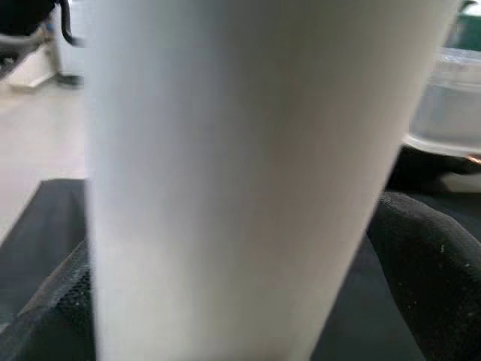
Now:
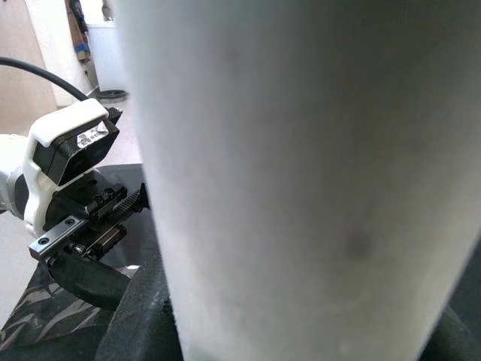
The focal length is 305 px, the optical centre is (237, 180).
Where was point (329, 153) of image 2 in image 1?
out of view
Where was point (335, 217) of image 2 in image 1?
out of view
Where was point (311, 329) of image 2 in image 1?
out of view
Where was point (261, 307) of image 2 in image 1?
out of view
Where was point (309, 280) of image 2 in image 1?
out of view
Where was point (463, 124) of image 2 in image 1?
out of view
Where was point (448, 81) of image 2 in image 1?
out of view
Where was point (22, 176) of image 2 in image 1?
out of view
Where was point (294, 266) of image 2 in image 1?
out of view
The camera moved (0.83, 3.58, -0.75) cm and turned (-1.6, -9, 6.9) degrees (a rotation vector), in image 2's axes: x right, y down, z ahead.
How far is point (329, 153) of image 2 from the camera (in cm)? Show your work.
In image 1: out of view, so can't triangulate
Depth by eye ≈ 4.3 cm
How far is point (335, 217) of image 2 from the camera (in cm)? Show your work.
In image 1: out of view, so can't triangulate
Depth by eye ≈ 4.7 cm
